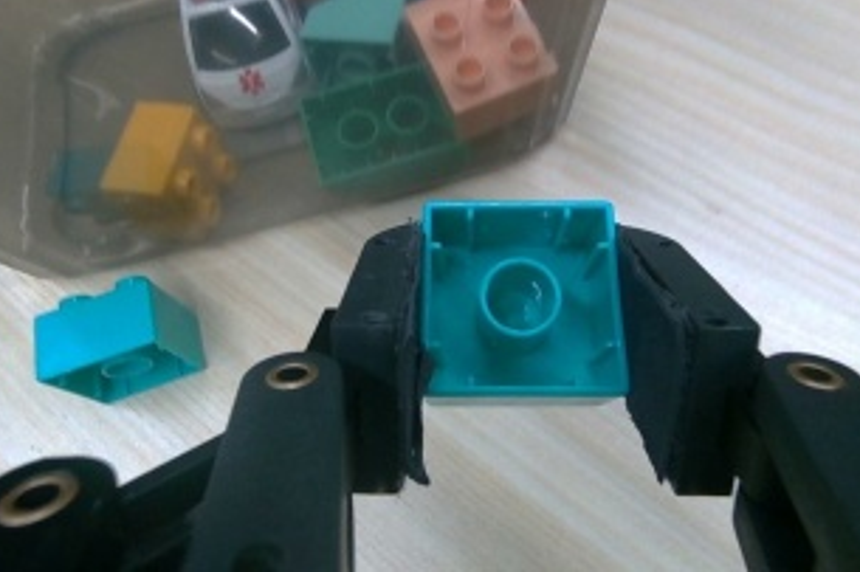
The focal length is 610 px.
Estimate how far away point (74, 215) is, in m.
0.164
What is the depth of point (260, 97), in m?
0.143
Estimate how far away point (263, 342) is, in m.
0.191
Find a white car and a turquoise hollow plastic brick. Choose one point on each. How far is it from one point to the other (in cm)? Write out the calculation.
White car: at (238, 15), depth ≈ 11.7 cm
Turquoise hollow plastic brick: at (119, 345), depth ≈ 16.1 cm
Difference across the image ≈ 8.6 cm
Depth difference = 16.1 - 11.7 = 4.4 cm
Straight-line distance = √(difference across the image² + depth difference²) = √(8.6² + 4.4²) = 9.7 cm
